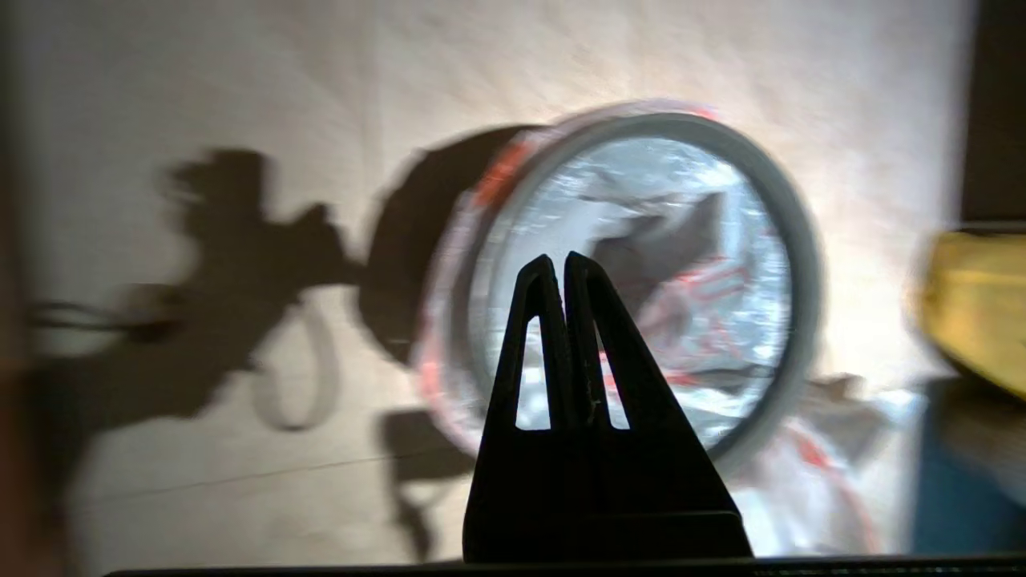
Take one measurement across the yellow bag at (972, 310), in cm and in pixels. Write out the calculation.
Real size ≈ 19.2 cm
Opposite edges: (972, 235), (972, 370)
Apparent size = 370 − 235 = 135 px
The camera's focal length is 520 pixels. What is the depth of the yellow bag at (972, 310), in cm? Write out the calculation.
Distance from the camera = focal length × real size / apparent size = 520 × 19.2 / 135 = 74.0 cm
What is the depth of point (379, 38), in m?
0.529
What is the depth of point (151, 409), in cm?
52.1
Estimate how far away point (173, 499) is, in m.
0.535
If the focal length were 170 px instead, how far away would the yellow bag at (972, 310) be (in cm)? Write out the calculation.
Distance from the camera = focal length × real size / apparent size = 170 × 19.2 / 135 = 24.2 cm
